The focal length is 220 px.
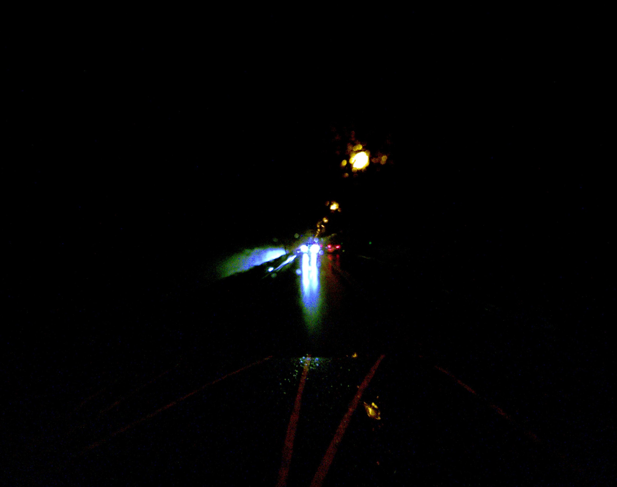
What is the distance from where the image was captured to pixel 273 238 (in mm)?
20563

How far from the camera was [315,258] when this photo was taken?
77.7 feet

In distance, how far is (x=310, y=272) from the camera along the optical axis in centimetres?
1214

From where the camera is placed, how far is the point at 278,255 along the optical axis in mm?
22114

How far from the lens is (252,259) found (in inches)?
508

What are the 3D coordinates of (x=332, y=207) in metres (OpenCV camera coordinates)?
(2.08, -3.48, 19.58)

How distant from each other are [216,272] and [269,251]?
9.78m

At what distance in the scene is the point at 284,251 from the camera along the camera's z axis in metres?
27.0

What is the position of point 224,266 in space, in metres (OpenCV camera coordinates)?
(-3.42, 0.85, 8.72)

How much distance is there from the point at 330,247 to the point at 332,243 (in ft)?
2.13

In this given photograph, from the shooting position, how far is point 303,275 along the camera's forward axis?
36.5 ft

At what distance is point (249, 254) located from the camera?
12365mm

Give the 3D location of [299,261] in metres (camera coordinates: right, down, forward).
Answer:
(-0.94, 1.44, 20.42)

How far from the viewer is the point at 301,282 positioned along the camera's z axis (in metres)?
9.25
